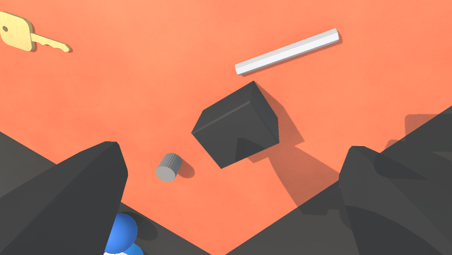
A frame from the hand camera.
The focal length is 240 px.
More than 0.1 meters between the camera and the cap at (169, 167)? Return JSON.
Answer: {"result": true}
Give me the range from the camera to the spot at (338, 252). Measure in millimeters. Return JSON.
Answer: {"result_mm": 252}
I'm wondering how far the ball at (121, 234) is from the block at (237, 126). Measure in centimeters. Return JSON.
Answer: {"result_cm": 18.1}
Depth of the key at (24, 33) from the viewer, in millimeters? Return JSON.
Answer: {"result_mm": 178}
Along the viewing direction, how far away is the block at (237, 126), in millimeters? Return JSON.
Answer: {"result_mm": 151}
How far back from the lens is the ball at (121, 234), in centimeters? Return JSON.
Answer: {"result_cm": 24.5}
